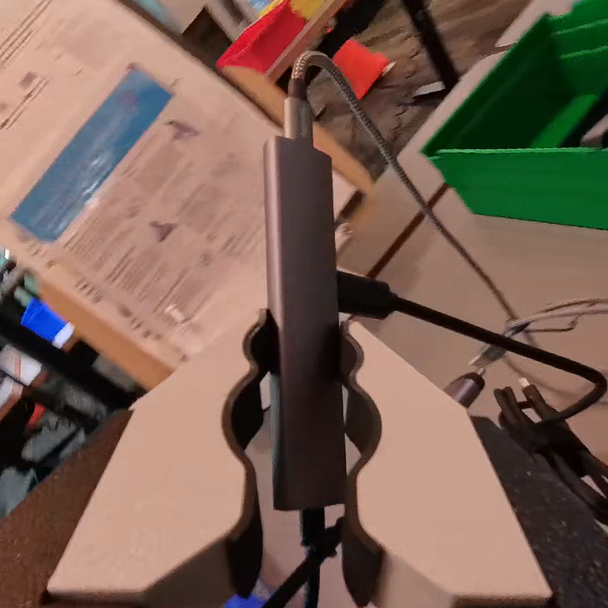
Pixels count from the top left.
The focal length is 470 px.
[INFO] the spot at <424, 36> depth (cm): 247.9
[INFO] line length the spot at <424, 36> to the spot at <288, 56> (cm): 99.8
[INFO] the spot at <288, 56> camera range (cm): 181.3
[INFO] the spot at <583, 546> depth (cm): 6.6
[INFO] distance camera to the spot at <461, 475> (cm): 7.8
